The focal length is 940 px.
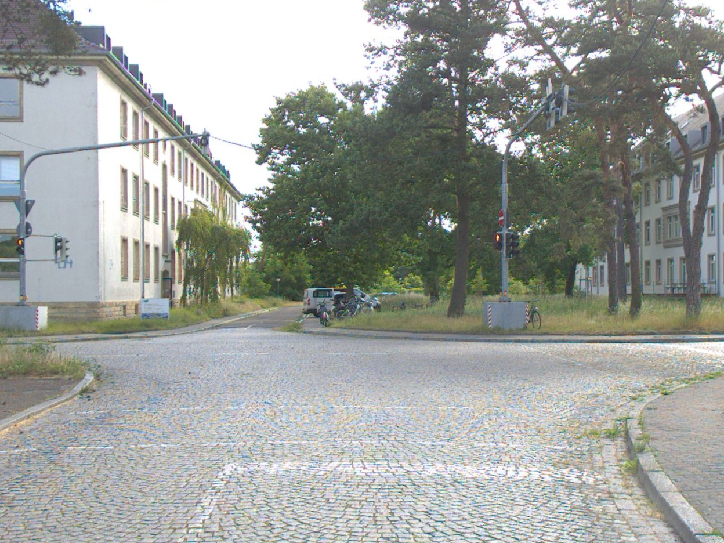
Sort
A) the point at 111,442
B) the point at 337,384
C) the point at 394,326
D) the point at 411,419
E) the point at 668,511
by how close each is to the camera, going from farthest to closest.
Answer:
the point at 394,326 → the point at 337,384 → the point at 411,419 → the point at 111,442 → the point at 668,511

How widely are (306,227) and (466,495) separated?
45.9 m

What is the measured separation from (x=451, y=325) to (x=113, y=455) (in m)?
25.9

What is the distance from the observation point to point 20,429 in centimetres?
1145

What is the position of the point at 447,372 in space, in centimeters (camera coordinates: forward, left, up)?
(1775, -162, -183)

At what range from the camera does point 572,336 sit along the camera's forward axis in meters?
30.9

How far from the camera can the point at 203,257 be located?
6573cm

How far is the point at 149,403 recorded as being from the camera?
1326 centimetres

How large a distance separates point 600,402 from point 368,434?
4.67m

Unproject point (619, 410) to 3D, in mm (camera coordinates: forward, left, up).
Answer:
(12474, -3462, -1786)

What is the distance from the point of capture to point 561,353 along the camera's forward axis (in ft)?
75.4

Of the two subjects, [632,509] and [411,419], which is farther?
[411,419]

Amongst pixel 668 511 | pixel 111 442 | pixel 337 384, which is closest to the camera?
pixel 668 511

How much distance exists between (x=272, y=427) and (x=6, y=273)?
37.2 m

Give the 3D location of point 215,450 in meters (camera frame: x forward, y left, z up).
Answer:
(9.21, 1.44, -1.68)

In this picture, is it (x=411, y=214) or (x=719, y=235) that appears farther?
(x=719, y=235)

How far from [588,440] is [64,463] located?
210 inches

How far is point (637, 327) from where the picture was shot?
32118mm

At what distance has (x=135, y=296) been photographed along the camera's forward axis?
52132 millimetres

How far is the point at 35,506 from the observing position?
691 centimetres

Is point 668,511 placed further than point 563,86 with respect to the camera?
No

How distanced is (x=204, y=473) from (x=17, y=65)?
14.7 metres

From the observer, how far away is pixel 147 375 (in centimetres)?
1781
